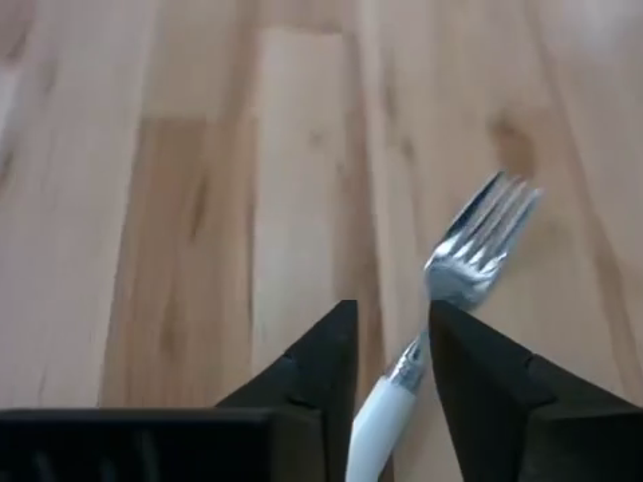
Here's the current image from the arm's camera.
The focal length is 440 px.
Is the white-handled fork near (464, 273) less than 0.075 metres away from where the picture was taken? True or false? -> false
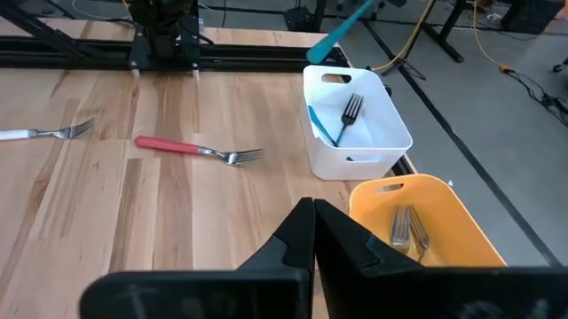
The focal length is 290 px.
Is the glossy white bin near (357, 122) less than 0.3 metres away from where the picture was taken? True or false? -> false
